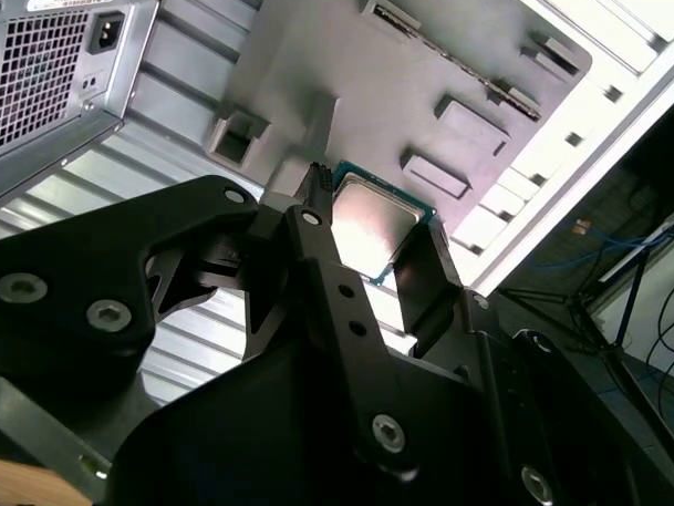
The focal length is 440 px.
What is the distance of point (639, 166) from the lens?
3.978 ft

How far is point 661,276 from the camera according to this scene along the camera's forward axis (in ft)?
4.112

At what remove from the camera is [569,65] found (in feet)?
0.945

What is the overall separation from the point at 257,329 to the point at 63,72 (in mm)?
231

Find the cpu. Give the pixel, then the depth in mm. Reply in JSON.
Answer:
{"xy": [375, 220], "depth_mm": 151}

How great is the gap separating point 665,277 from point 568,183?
1183mm

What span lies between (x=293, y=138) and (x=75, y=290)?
288mm

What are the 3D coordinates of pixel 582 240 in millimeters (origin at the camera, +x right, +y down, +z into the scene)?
(770, -38, 1361)

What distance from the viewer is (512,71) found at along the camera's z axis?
1.008ft

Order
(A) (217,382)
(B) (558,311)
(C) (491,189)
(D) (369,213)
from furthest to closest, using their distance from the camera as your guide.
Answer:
(B) (558,311) > (C) (491,189) > (D) (369,213) > (A) (217,382)

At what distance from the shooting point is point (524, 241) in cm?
39.1

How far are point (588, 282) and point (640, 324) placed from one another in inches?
7.57

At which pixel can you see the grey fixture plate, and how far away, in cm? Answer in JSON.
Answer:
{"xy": [428, 63], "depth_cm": 30.7}

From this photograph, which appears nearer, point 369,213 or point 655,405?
point 369,213

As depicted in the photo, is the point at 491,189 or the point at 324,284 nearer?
the point at 324,284

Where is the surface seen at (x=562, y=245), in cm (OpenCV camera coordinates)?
(71.2, -2.4, 137.1)

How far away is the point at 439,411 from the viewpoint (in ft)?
0.267

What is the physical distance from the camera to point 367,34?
0.980 ft

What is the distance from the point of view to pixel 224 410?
0.212 feet
